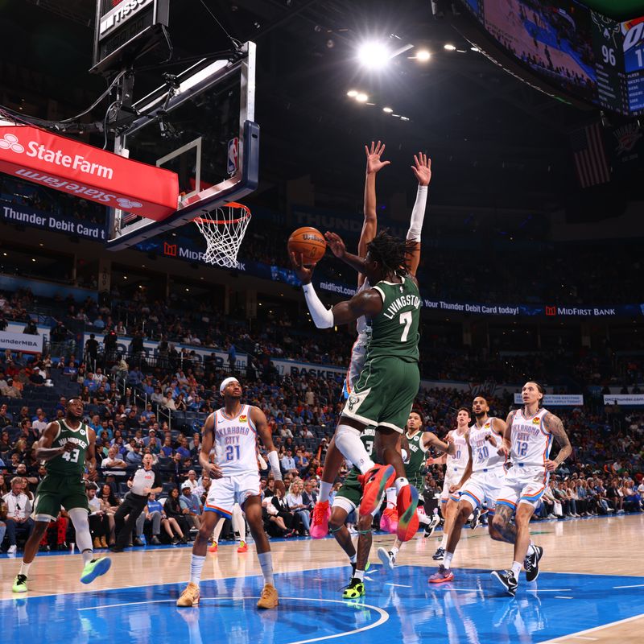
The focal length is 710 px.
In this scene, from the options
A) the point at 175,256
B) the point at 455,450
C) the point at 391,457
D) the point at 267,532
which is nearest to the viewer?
the point at 391,457

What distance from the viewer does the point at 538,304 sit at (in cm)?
3844

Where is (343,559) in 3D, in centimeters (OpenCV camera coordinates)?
(31, 351, 1045)

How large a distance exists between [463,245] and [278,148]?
13712 millimetres

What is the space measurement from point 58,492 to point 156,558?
3694 millimetres

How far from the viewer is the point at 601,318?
1527 inches

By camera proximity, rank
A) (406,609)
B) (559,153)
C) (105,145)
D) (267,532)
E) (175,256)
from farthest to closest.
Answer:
(559,153) → (175,256) → (267,532) → (105,145) → (406,609)

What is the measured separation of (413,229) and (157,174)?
11.9 ft

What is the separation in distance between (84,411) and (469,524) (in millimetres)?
10611

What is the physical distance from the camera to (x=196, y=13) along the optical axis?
22188 mm

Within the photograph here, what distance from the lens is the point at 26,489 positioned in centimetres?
1206

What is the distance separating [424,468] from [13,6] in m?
19.8

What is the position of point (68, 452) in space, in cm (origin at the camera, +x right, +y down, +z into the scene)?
(-270, 139, 753)

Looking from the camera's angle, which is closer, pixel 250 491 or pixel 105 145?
pixel 250 491

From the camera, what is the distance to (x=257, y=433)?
6.82 meters

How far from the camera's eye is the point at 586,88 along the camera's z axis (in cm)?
1030

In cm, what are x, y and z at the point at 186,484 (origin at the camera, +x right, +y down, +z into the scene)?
(-272, 325, 1419)

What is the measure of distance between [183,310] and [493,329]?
2122cm

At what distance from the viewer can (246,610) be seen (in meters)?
6.03

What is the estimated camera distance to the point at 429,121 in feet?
104

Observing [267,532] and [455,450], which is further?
[267,532]

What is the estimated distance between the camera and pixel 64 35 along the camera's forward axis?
78.7 feet

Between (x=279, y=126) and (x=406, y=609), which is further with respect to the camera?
(x=279, y=126)
